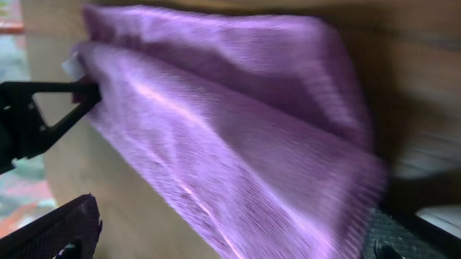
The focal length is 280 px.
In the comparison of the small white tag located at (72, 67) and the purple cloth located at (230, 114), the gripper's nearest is the purple cloth.
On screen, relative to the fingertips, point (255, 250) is lower.
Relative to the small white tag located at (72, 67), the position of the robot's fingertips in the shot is lower.
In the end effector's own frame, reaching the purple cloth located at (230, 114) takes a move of 0.2 cm right, 2.2 cm up and 3.6 cm forward.
